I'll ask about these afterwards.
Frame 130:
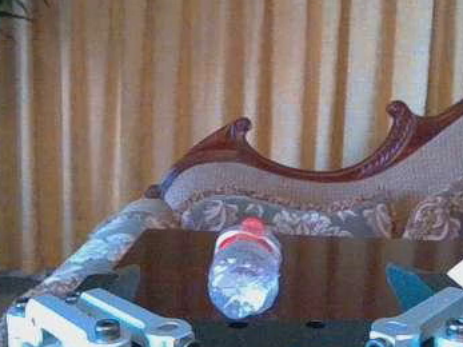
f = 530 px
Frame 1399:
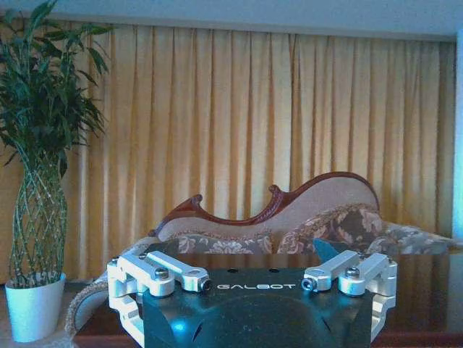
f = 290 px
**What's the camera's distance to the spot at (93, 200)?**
Around 2.54 m.

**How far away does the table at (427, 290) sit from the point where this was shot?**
Around 0.65 m.

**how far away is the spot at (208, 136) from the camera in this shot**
Around 2.60 m.

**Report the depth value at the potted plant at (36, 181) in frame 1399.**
Around 1.82 m.

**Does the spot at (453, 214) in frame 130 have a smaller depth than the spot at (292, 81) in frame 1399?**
Yep.

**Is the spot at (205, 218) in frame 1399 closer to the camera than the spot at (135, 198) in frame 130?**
Yep.

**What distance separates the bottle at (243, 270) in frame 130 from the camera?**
Around 0.47 m.

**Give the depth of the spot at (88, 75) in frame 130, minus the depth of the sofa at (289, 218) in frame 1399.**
0.39 m.

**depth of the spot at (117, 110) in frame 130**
Around 2.48 m.

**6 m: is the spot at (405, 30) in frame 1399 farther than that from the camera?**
Nope.

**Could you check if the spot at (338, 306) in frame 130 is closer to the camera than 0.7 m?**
Yep.

